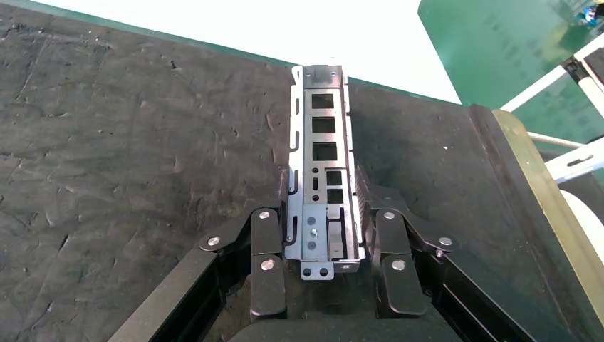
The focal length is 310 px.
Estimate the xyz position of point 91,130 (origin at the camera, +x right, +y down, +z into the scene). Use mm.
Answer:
(-98, -21, 142)

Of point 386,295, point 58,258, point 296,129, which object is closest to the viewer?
point 386,295

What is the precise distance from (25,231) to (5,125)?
0.049 m

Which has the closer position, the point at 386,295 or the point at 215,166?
the point at 386,295

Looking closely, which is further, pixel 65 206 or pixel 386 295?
pixel 65 206

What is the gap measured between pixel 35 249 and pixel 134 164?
4.8 cm

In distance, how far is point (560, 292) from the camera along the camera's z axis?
8.03 inches

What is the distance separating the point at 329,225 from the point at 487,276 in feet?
0.229

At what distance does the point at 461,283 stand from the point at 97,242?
135 millimetres

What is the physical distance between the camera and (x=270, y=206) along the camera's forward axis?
122 millimetres

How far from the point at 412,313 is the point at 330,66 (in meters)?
0.150

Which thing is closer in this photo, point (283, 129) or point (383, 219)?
point (383, 219)

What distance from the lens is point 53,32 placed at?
155 millimetres

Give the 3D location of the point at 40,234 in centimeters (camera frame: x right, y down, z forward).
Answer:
(-10.2, 2.3, 12.0)

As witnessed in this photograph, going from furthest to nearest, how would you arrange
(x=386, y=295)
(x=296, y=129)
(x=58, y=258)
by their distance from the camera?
(x=296, y=129) > (x=58, y=258) > (x=386, y=295)

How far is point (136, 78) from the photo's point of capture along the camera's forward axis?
162 millimetres

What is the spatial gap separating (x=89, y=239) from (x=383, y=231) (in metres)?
0.116

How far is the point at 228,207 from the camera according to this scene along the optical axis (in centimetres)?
15.0

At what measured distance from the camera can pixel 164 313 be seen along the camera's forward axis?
77 mm

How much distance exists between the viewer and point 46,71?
14.6 cm

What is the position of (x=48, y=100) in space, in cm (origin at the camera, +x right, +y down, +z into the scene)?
(-11.7, -3.4, 14.1)

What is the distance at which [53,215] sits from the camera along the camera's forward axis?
4.85 inches

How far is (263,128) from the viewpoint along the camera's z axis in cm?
17.8
